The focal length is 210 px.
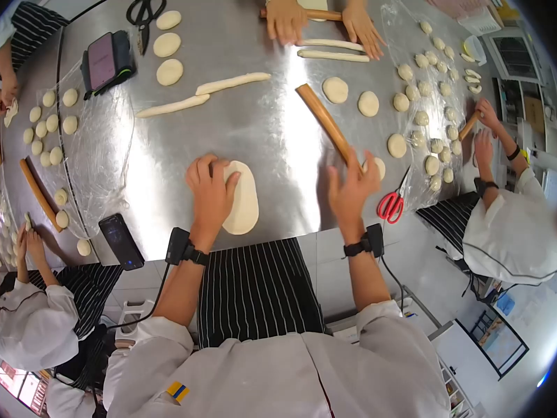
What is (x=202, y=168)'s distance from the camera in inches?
15.62

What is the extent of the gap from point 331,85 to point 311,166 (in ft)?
0.65

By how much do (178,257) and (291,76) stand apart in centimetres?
44.8

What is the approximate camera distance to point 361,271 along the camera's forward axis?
0.43 meters

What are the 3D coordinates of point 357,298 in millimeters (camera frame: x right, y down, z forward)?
(190, 209, 449)

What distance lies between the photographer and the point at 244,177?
0.47 meters

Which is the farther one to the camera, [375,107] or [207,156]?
[375,107]

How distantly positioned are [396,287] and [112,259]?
7.723 feet

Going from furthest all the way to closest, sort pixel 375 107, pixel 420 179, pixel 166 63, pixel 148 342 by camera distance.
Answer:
1. pixel 420 179
2. pixel 375 107
3. pixel 166 63
4. pixel 148 342

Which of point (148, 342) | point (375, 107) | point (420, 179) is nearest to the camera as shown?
point (148, 342)

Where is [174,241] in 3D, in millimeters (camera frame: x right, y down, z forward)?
(-195, 62, 367)

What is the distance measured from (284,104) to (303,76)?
0.08m

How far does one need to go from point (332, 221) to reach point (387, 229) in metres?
1.38

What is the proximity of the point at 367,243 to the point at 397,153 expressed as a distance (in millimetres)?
277

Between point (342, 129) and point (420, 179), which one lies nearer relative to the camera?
point (342, 129)

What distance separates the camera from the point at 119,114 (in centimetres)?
35.6

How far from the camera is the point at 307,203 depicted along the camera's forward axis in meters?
0.52

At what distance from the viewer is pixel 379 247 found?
1.366 ft

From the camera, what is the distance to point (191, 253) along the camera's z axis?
37.9 cm

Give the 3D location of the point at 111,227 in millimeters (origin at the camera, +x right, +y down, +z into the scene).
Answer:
(-430, 47, 426)

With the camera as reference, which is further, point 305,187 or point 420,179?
point 420,179

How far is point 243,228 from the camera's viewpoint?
19.70 inches

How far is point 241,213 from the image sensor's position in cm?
48.9
